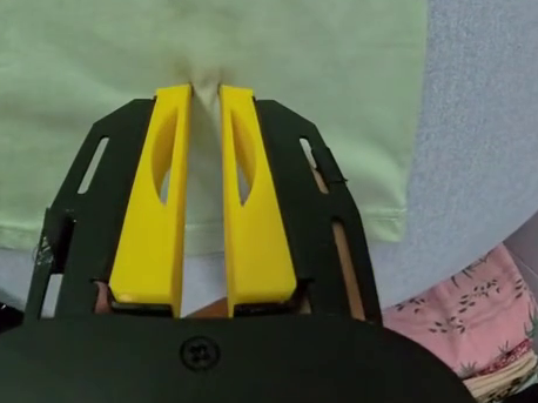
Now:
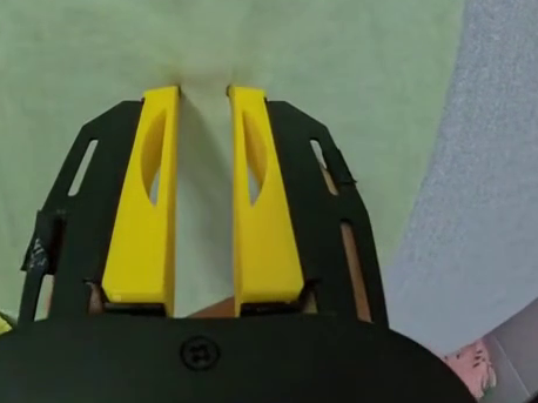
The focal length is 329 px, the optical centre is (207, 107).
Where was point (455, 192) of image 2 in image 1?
out of view
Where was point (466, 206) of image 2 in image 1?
out of view
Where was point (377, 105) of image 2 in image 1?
out of view
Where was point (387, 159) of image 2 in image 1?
out of view
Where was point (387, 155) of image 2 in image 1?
out of view
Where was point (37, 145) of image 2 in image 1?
out of view
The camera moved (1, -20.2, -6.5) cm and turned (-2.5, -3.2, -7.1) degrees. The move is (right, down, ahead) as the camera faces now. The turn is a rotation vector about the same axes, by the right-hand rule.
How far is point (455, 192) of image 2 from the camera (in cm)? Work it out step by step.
Match in image 1: out of view, so can't triangulate
Depth by eye ≈ 25.8 cm
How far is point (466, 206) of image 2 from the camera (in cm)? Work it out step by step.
Match in image 1: out of view, so can't triangulate
Depth by eye ≈ 26.4 cm
